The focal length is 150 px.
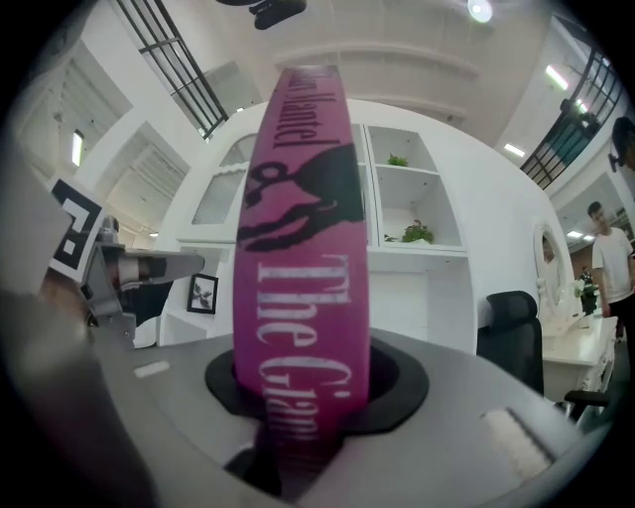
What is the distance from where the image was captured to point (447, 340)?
360 mm

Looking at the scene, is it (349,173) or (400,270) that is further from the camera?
(400,270)

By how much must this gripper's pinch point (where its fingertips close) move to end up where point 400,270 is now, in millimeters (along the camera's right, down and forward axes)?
(321, 22, 429)

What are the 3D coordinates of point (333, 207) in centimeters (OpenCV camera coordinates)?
(0.6, -1.8, 6.0)

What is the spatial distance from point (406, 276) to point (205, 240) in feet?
2.494

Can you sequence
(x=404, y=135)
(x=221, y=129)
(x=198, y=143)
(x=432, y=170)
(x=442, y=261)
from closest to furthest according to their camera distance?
(x=442, y=261)
(x=432, y=170)
(x=404, y=135)
(x=198, y=143)
(x=221, y=129)

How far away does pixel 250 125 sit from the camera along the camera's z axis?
1302 mm

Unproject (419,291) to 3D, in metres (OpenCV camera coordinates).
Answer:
(0.415, 0.167, 0.544)

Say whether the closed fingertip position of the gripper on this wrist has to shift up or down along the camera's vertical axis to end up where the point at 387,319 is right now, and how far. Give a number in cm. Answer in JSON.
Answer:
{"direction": "down", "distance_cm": 21.8}

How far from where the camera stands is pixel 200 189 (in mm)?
504

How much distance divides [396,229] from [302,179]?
67.4 cm

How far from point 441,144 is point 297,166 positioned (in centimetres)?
145.0

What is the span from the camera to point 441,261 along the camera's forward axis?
15.42 inches

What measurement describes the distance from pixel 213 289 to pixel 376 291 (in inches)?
26.36

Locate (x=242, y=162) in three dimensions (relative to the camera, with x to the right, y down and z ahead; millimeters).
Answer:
(-322, -375, 537)

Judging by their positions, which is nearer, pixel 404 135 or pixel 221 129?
pixel 404 135

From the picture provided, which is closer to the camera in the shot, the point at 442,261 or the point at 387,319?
the point at 442,261

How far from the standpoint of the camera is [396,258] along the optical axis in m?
0.404

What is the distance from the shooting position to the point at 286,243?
0.189 ft

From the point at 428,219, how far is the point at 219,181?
872 millimetres

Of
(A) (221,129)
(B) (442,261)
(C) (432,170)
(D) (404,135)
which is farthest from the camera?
(A) (221,129)

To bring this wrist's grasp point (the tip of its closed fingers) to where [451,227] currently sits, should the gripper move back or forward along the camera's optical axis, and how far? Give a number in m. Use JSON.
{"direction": "forward", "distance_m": 0.288}

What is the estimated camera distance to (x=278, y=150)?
0.067 meters

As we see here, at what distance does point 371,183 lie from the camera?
441 mm

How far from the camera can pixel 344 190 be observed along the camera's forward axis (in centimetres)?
6.1

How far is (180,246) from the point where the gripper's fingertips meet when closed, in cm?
60.7

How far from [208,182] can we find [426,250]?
819mm
